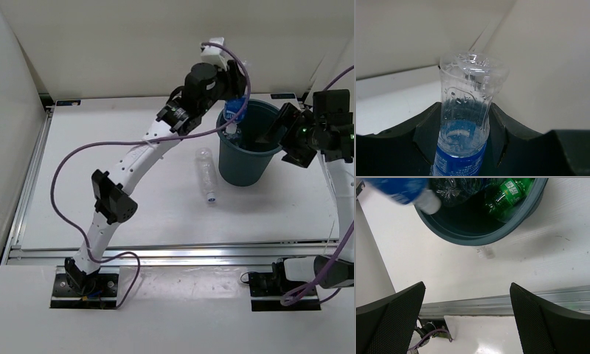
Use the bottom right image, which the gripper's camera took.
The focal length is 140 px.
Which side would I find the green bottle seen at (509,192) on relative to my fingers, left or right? right
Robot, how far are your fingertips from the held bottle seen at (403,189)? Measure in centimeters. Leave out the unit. 14.9
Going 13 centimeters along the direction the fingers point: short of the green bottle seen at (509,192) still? yes
